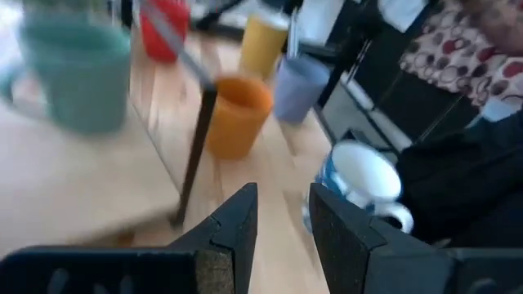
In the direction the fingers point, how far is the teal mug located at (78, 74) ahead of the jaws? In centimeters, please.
13.8 cm

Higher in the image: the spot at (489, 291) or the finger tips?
The finger tips

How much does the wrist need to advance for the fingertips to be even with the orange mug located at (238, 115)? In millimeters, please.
218 mm

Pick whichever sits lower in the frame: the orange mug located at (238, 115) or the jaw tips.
The jaw tips

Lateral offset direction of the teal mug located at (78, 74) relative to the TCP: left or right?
Left

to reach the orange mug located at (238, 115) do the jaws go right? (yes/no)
No

